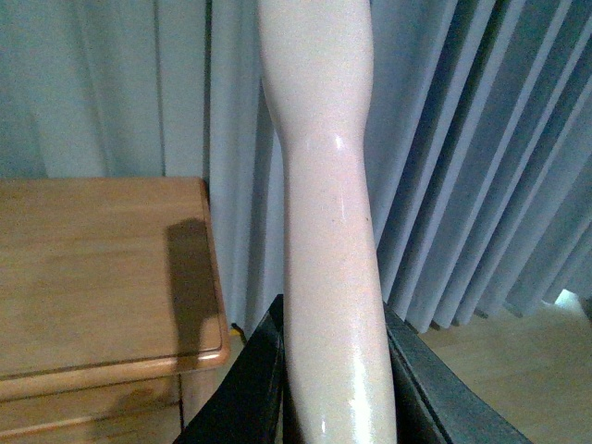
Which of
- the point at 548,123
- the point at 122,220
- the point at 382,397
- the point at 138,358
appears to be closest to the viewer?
the point at 382,397

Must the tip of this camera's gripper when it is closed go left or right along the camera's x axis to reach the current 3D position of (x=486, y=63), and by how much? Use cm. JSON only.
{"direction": "right", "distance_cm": 34.3}

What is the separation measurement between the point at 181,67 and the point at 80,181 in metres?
0.268

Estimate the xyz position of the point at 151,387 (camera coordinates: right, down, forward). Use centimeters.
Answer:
(-16.2, 18.0, 40.9)

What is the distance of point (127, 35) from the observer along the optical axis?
0.557 meters

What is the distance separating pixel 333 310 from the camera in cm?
7.6

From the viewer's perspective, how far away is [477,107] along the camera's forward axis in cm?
72.0

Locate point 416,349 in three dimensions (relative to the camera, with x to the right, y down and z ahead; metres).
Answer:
(0.025, 0.025, 0.076)

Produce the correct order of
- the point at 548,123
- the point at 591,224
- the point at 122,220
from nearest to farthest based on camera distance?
1. the point at 122,220
2. the point at 548,123
3. the point at 591,224

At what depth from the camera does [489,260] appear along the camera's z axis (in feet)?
3.459

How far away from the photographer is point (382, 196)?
0.805 meters

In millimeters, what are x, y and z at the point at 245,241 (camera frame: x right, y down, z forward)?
(-114, 36, 839)

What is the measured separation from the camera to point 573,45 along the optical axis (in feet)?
2.271

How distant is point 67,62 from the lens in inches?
21.72

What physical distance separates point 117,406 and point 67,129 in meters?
0.444

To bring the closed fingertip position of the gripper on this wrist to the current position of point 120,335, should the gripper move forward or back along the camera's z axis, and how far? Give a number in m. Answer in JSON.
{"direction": "forward", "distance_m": 0.290}

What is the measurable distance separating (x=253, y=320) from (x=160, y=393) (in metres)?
0.524

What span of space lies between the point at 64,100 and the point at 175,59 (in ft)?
0.609

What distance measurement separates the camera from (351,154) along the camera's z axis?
9.6cm

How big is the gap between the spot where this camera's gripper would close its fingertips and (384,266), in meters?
0.877

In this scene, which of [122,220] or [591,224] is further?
[591,224]

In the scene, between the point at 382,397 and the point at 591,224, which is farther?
the point at 591,224

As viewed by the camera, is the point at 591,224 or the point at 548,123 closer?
the point at 548,123

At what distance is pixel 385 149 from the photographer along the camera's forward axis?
76.4 centimetres

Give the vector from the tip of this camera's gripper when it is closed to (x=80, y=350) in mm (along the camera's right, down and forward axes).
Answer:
(-225, 102, 267)

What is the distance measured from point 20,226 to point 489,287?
1.244m

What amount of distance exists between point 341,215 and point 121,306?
16.15 inches
